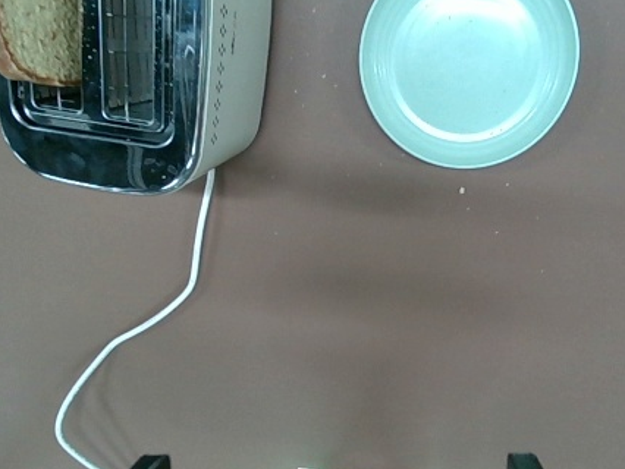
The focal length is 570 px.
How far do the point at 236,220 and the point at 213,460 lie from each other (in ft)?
1.087

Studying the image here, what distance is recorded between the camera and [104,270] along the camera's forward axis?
2.224ft

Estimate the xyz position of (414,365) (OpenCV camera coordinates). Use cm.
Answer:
(11.8, 15.2, 64.3)

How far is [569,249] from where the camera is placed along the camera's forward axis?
1.859 feet

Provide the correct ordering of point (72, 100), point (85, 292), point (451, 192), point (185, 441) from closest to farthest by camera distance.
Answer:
1. point (72, 100)
2. point (451, 192)
3. point (85, 292)
4. point (185, 441)

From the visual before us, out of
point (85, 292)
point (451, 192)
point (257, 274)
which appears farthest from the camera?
point (85, 292)

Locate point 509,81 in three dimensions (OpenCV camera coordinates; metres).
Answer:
(0.186, -0.145, 0.521)

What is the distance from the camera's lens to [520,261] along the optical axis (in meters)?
0.581

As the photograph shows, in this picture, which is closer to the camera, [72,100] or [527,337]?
[72,100]

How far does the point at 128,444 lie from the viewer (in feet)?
2.487

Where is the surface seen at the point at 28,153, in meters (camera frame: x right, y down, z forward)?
(-0.205, -0.059, 0.439)

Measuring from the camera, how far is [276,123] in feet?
1.918

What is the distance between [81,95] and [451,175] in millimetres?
337

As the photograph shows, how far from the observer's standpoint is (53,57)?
0.408 metres

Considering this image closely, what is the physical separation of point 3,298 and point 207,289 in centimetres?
25.5

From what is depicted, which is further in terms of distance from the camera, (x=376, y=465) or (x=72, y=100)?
(x=376, y=465)

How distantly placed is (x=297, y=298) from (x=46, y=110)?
0.319 m

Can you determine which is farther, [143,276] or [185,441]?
[185,441]

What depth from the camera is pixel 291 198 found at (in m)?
0.607

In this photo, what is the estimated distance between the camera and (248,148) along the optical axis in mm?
598

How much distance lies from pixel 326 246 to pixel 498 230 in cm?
18.3

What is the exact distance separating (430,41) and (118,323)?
0.475 metres

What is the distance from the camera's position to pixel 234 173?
2.001ft
